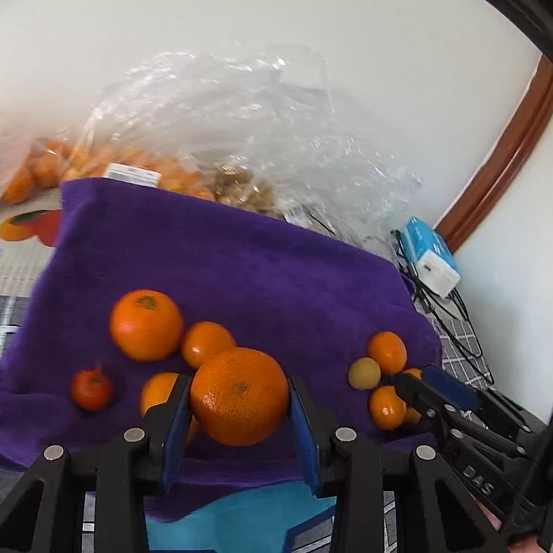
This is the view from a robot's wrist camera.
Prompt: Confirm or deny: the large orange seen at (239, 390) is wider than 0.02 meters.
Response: Yes

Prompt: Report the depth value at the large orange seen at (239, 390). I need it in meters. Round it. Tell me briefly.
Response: I'd say 0.10 meters.

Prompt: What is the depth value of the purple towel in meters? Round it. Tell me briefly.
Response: It's roughly 0.24 meters from the lens.

